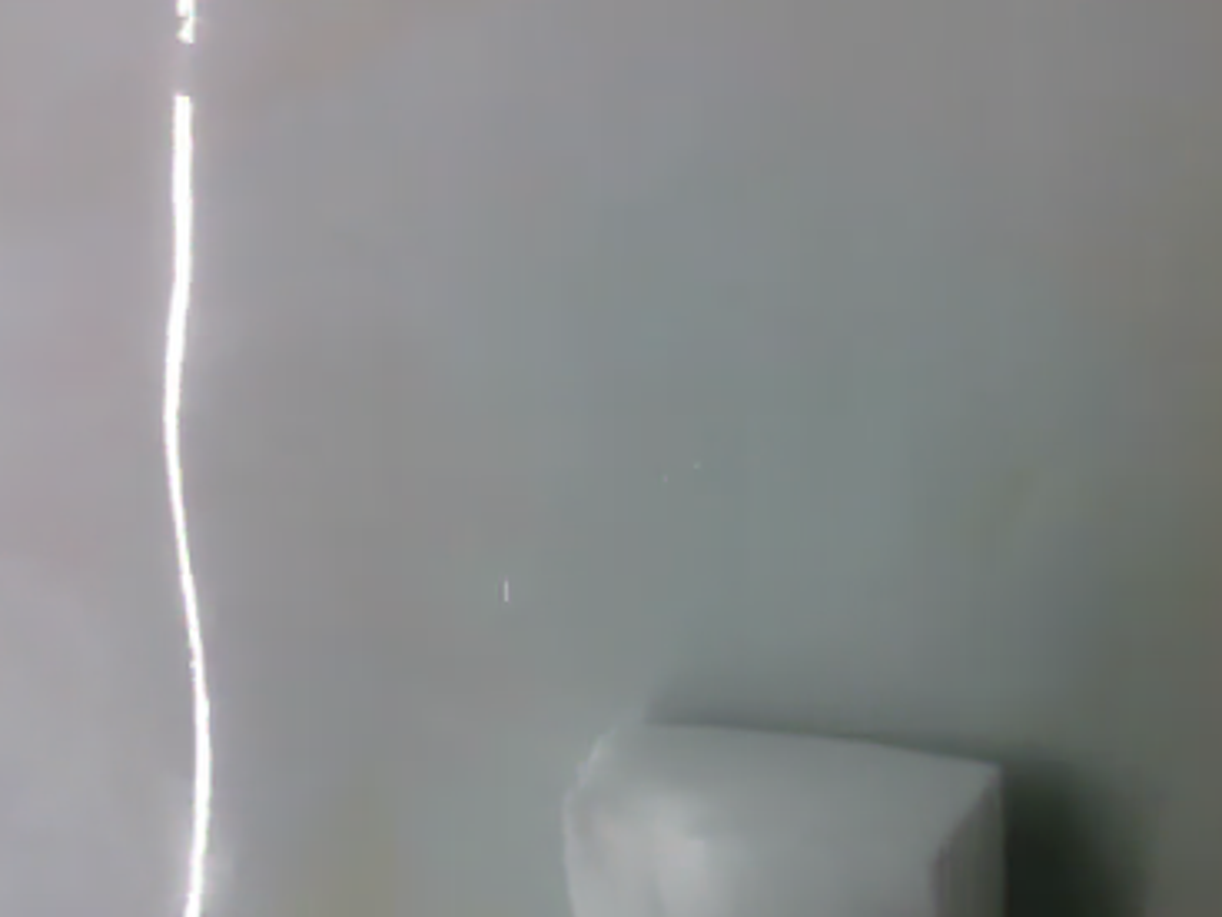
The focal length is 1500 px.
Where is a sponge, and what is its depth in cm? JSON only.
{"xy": [775, 862], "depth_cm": 23.3}
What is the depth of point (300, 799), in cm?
29.2
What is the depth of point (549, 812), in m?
0.276
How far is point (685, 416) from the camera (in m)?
0.259
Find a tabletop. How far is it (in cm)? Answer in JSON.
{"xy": [1017, 387], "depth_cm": 24.2}
